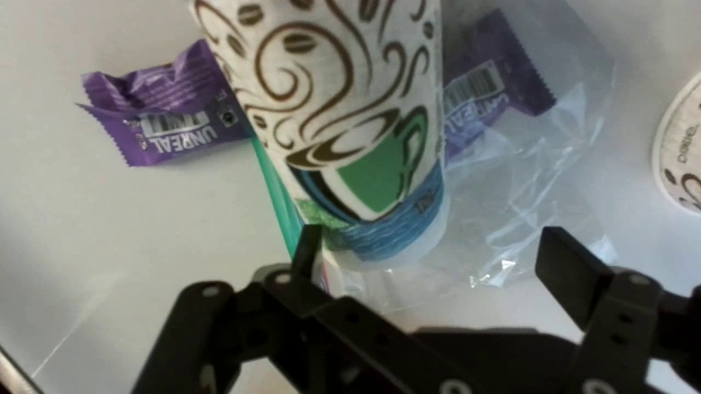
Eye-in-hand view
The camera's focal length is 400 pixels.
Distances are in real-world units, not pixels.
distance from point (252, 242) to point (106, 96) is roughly 100 millimeters
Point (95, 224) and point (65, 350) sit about 104 millimeters from each other.
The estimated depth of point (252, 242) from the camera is 227 millimeters.
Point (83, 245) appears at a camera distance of 230 millimeters.
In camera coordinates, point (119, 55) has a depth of 186 millimeters.
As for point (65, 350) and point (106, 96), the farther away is point (65, 350).
